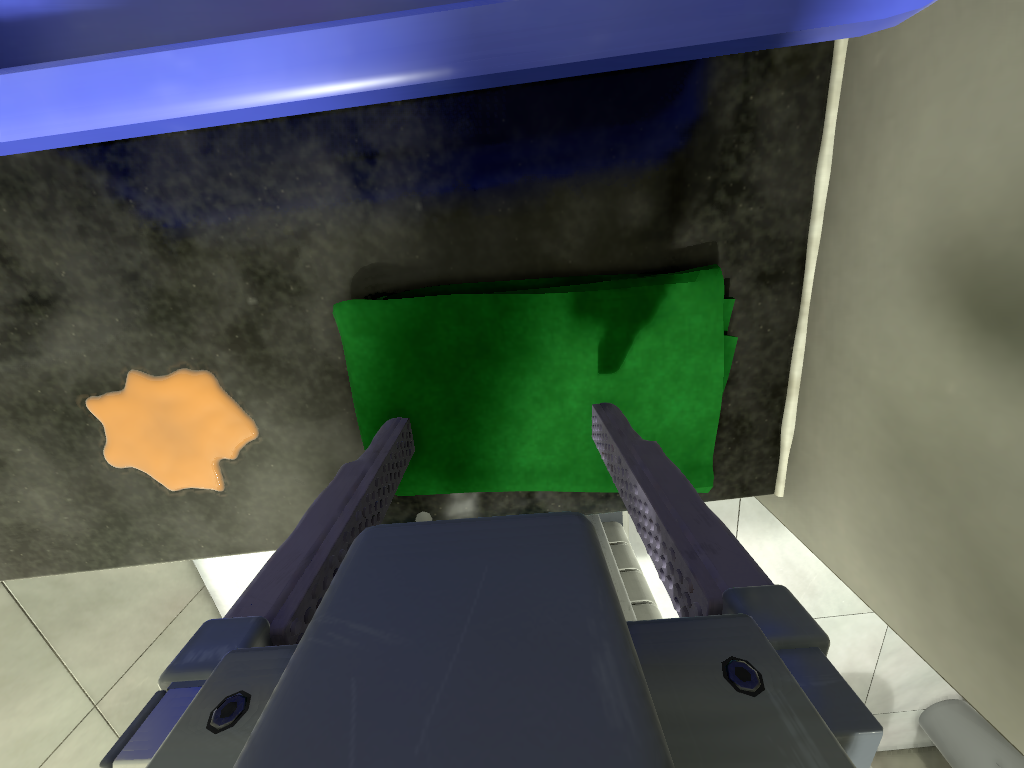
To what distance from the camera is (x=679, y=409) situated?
199 millimetres

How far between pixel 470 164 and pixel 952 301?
0.202m

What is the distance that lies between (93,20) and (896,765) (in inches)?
117.92

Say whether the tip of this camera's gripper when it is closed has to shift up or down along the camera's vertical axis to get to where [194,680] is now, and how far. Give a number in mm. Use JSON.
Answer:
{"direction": "down", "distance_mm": 29}

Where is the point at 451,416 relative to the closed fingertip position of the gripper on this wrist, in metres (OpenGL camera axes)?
(-0.028, 0.002, -0.031)

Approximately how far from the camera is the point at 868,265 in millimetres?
166

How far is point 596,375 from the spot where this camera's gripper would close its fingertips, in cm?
6.0

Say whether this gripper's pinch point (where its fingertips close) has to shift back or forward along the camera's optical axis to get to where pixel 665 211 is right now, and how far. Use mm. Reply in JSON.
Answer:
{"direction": "forward", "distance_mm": 19}

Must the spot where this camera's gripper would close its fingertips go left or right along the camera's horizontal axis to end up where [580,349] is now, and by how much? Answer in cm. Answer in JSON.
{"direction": "right", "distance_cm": 3.9}

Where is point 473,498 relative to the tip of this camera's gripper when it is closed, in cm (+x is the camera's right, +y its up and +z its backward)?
(-2.1, -5.5, -7.3)

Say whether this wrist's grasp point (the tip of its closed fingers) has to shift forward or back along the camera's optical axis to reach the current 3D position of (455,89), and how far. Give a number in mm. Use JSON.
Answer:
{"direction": "back", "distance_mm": 66}

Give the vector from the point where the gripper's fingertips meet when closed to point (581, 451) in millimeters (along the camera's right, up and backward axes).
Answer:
(43, -18, -39)

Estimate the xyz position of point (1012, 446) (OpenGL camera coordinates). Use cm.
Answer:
(16.8, -2.1, -12.4)

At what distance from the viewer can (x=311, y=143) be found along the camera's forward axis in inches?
6.86

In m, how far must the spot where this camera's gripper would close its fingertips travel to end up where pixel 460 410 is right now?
0.038

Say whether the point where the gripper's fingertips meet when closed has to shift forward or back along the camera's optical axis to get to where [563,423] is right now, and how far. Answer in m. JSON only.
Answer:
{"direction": "forward", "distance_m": 0.034}

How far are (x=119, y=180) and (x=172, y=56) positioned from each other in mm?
136

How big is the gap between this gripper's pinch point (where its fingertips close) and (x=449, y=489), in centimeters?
6.3

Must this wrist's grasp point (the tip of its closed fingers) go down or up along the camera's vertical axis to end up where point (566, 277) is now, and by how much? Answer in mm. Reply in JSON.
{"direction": "up", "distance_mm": 75}

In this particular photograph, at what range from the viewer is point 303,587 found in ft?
0.262
